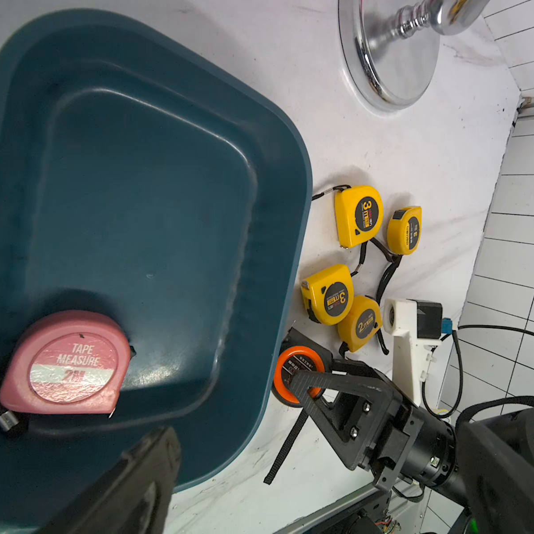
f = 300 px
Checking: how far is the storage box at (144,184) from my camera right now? 20.5 cm.
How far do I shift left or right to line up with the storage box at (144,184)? 11.1 cm left.
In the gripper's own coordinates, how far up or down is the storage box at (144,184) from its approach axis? 4.3 cm up.
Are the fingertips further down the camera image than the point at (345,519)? No.
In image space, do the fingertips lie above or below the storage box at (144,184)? Below.
